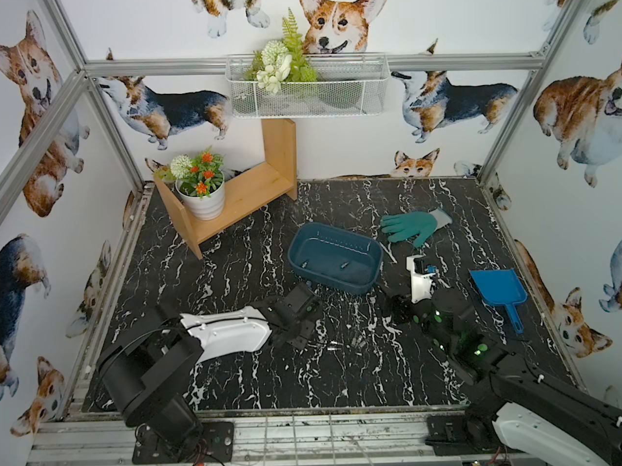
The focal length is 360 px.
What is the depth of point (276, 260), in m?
1.039
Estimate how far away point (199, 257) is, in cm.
104.7
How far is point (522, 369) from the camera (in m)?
0.567
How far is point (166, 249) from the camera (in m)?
1.072
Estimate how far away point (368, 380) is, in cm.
83.2
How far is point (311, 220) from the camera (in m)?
1.139
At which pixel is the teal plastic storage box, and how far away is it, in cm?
(338, 259), 104.9 cm
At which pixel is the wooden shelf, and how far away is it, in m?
(248, 192), 1.138 m
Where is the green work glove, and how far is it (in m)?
(399, 227), 1.098 m
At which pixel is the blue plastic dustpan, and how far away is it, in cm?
(498, 287), 97.8 cm
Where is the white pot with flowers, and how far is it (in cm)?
(200, 181), 94.4 cm
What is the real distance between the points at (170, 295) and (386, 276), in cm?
58.9
